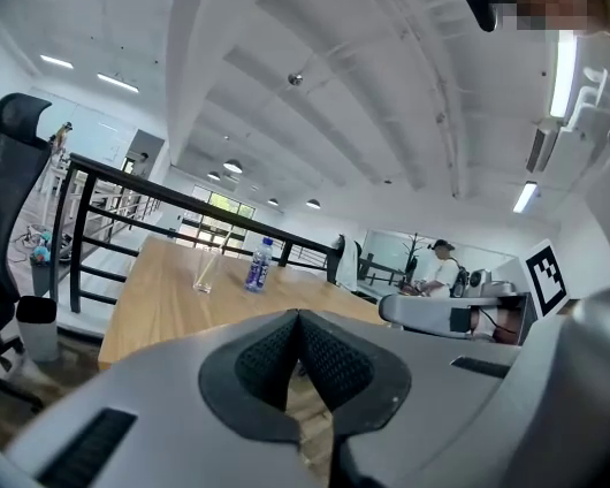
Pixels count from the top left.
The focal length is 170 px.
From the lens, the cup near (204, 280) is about 0.49m away.
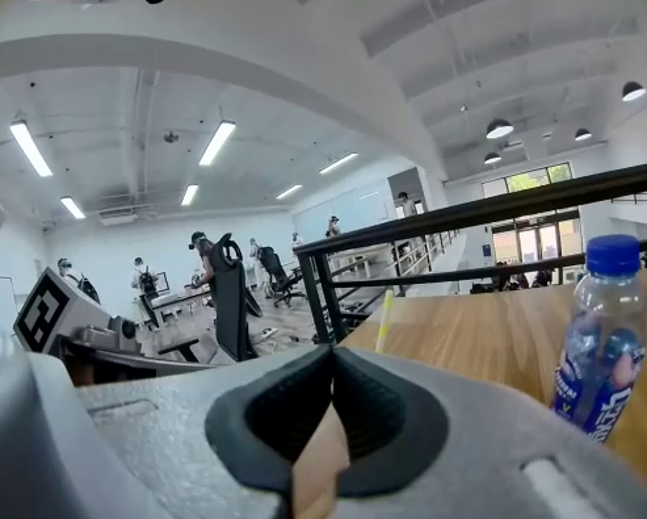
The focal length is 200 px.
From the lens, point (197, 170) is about 4.46m away.
